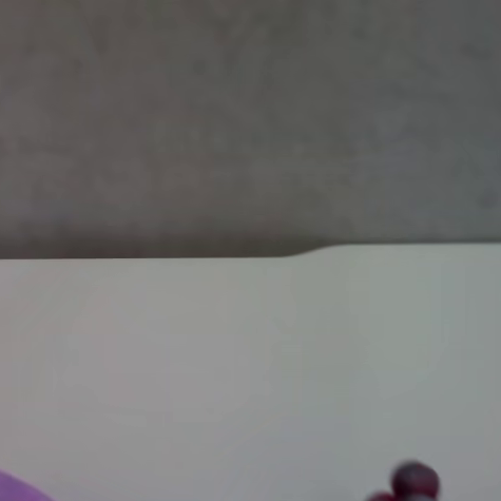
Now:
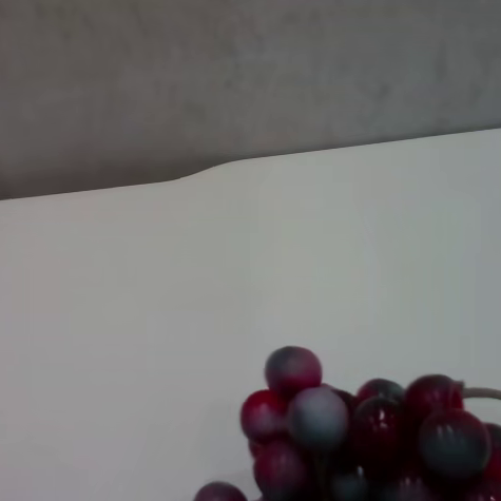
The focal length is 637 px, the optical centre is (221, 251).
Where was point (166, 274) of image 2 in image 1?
[286, 345]
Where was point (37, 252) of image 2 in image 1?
[173, 309]
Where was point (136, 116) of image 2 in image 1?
[265, 196]
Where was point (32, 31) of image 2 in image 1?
[187, 119]
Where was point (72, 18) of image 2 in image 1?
[222, 112]
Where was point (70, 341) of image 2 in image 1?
[204, 394]
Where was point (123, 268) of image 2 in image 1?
[248, 334]
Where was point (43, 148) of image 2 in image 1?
[180, 215]
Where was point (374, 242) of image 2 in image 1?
[479, 340]
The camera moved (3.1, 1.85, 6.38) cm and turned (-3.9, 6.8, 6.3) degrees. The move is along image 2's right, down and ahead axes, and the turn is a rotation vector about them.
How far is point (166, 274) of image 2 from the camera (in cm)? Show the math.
Match in image 1: (286, 345)
Lens distortion: small
Corrected for the turn = (286, 345) rotated by (3.9, -6.8, -6.3) degrees = (218, 297)
Disparity in x = 218 − 166 = 52 px
Pixels from centre = 218 − 221 = -3 px
Depth = (focal length × move right − pixels from centre × move ahead) / disparity = (637 × 3.1 − (-3) × 6.38) / 52 = (1974.7 − (-19.14)) / 52 = 1993.84 / 52 = 38.3 cm
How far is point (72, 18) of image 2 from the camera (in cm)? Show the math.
Match in image 1: (222, 112)
Lens distortion: small
Corrected for the turn = (222, 112) rotated by (3.9, -6.8, -6.3) degrees = (127, 69)
Disparity in x = 127 − 72 = 55 px
Pixels from centre = 127 − 221 = -94 px
Depth = (focal length × move right − pixels from centre × move ahead) / disparity = (637 × 3.1 − (-94) × 6.38) / 55 = (1974.7 − (-599.72)) / 55 = 2574.42 / 55 = 46.8 cm
